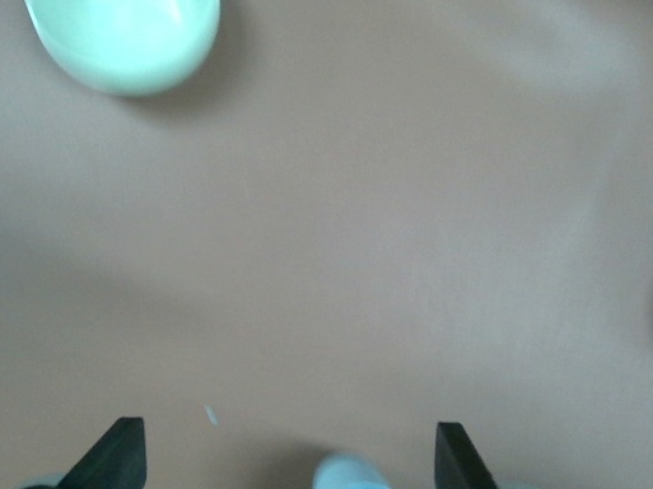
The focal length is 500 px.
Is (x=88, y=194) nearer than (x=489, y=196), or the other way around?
(x=88, y=194)

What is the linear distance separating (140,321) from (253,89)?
218mm

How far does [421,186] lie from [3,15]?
1.228 feet

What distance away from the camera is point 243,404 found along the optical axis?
42.1 cm

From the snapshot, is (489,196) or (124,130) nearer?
(124,130)

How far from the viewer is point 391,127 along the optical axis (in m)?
0.436

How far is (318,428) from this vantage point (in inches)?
16.88

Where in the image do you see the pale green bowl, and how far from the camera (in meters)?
(121, 13), 0.403 meters

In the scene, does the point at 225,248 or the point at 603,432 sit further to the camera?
the point at 603,432

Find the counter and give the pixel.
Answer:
(420, 229)

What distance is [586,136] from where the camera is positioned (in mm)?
455

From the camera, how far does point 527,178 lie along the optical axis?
0.449m

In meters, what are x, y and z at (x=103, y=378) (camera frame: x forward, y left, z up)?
(0.409, 0.188, -0.113)

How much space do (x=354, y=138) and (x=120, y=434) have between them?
34.1cm

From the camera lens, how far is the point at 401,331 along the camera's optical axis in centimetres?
43.7

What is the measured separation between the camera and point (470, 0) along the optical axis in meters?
0.444

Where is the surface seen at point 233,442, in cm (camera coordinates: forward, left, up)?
(42.0, 8.1, -17.2)

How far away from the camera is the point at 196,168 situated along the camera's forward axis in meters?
0.417

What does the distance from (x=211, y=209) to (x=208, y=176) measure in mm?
28
